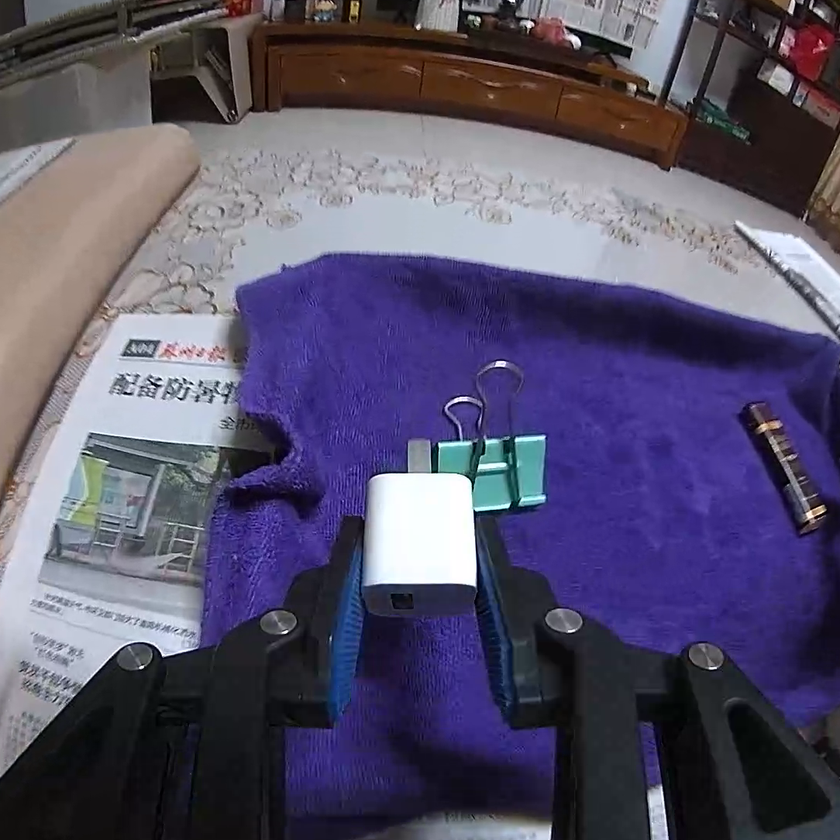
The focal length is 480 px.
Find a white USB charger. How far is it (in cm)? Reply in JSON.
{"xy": [418, 569], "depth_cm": 9.7}
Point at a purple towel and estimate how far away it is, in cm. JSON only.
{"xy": [659, 531], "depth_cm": 17.4}
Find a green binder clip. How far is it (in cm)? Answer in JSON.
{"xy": [504, 468], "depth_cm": 16.9}
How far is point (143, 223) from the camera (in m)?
0.264
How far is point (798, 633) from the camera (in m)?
0.146
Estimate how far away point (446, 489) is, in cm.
11.0
